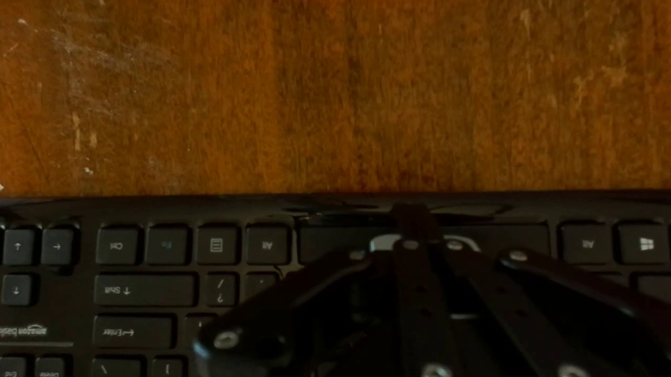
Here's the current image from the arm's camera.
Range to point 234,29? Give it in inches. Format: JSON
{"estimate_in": 7.7}
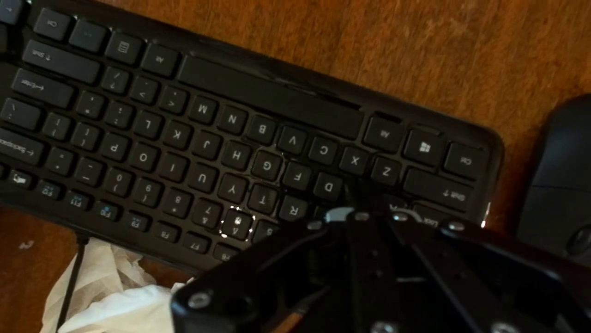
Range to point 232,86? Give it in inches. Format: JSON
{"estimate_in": 7.9}
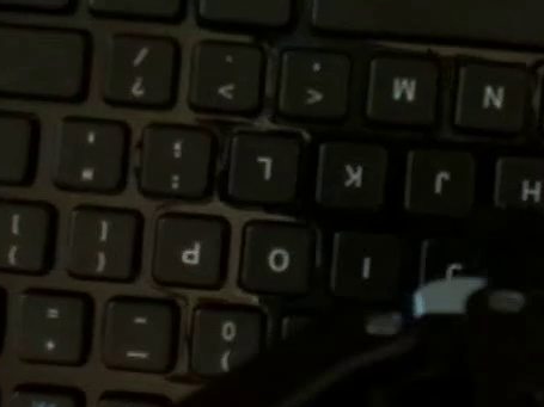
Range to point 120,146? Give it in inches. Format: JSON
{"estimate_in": 7.5}
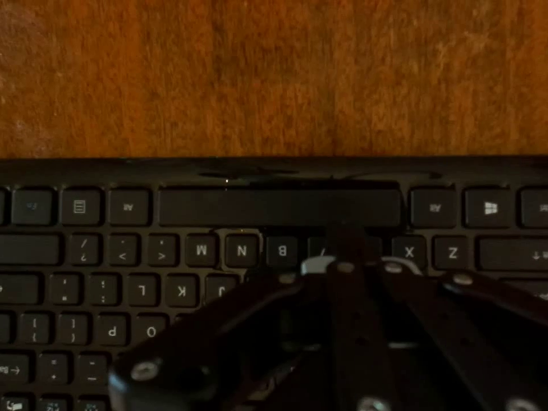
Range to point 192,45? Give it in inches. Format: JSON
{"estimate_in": 8.1}
